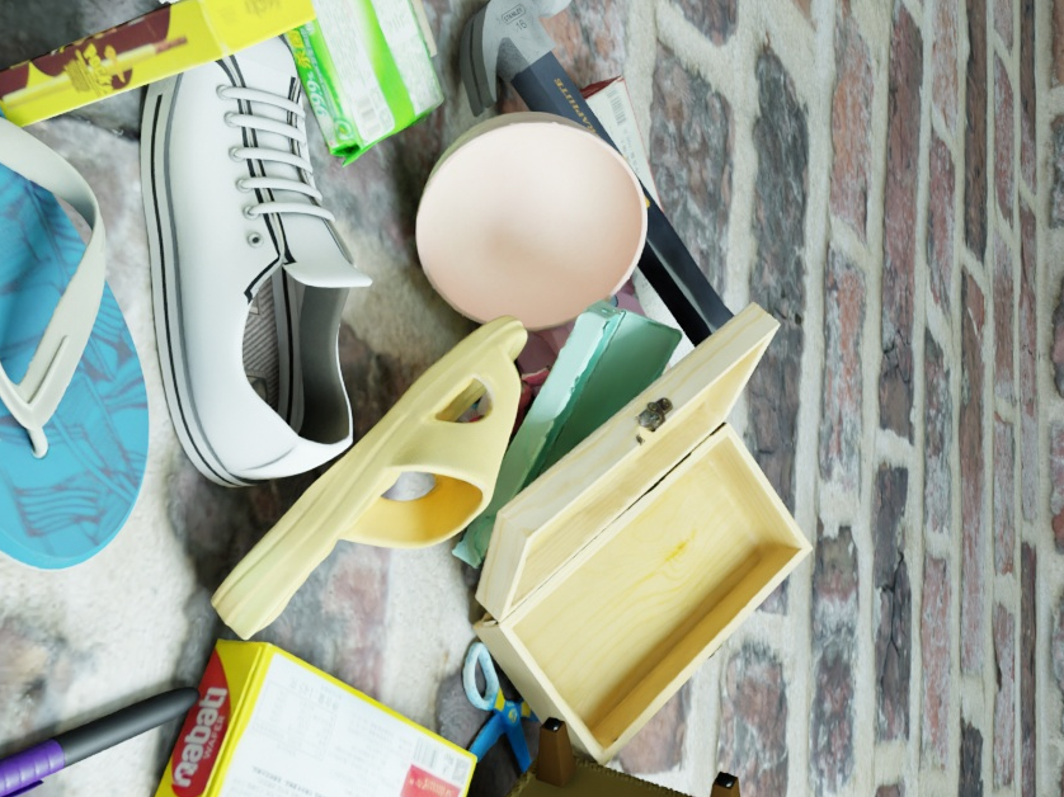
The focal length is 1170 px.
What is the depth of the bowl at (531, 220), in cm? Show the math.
Edge pixels: (414, 221), (647, 220)
Physical span parallel to the image plane ~ 15.5 cm
Span in pixels = sqrt((647 - 414)**2 + (221 - 220)**2) = 233 px
Depth = focal length * physical span / span in pixels = 1170 * 15.5 / 233 = 77.8 cm
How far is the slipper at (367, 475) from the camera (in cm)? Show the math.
Edge pixels: (527, 334), (232, 631)
Physical span parallel to the image plane ~ 24.0 cm
Span in pixels = sqrt((527 - 232)**2 + (631 - 334)**2) = 419 px
Depth = focal length * physical span / span in pixels = 1170 * 24.0 / 419 = 67.0 cm
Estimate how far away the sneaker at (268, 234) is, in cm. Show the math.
Edge pixels: (242, 49), (290, 477)
Physical span parallel to the image plane ~ 22.1 cm
Span in pixels = sqrt((290 - 242)**2 + (477 - 49)**2) = 431 px
Depth = focal length * physical span / span in pixels = 1170 * 22.1 / 431 = 60.0 cm
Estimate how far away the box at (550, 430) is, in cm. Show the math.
Edge pixels: (669, 325), (453, 554)
Physical span parallel to the image plane ~ 21.2 cm
Span in pixels = sqrt((669 - 453)**2 + (554 - 325)**2) = 315 px
Depth = focal length * physical span / span in pixels = 1170 * 21.2 / 315 = 78.7 cm
